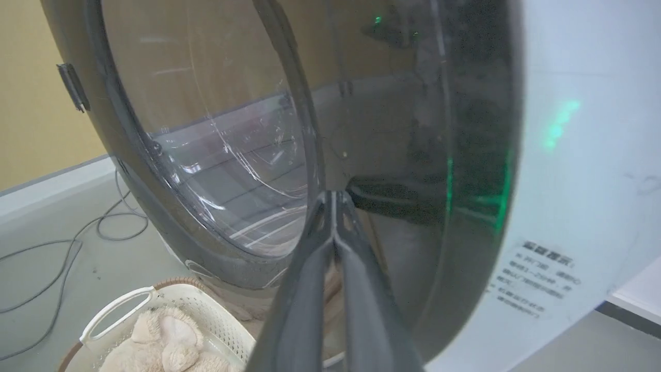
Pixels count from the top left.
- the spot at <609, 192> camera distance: 9 centimeters
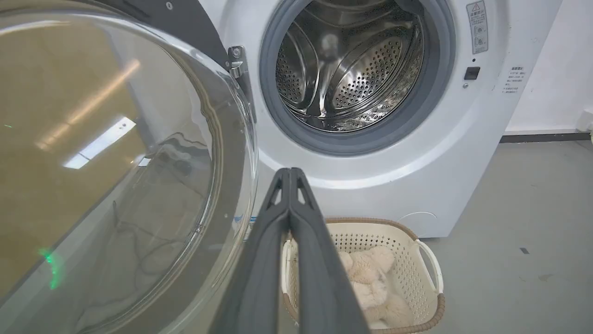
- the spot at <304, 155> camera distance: 51 centimeters
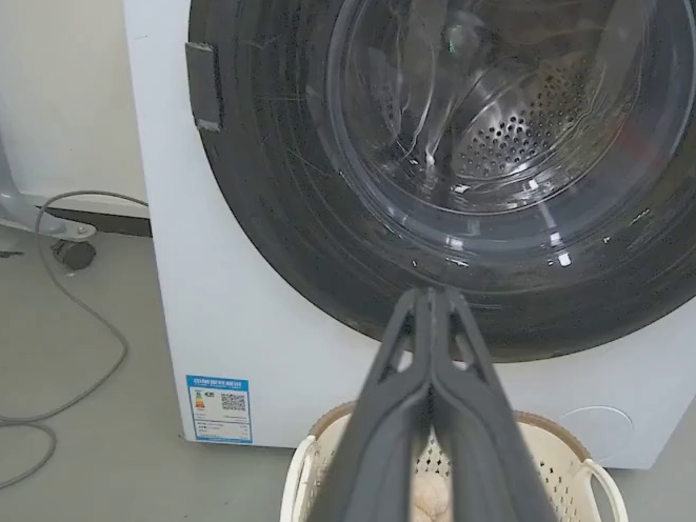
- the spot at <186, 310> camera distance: 57 centimeters
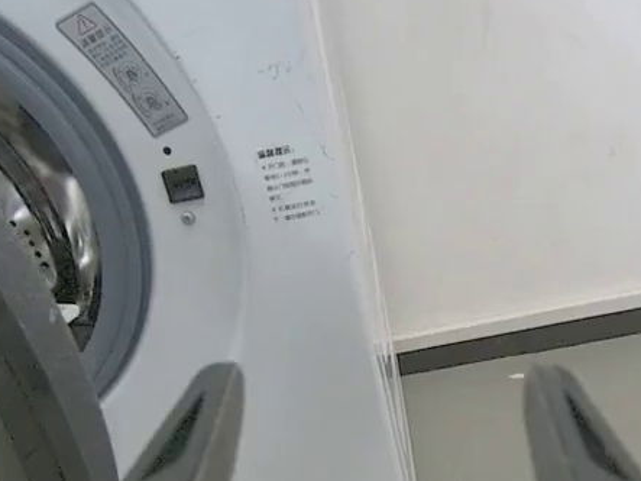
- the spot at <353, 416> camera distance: 51 centimeters
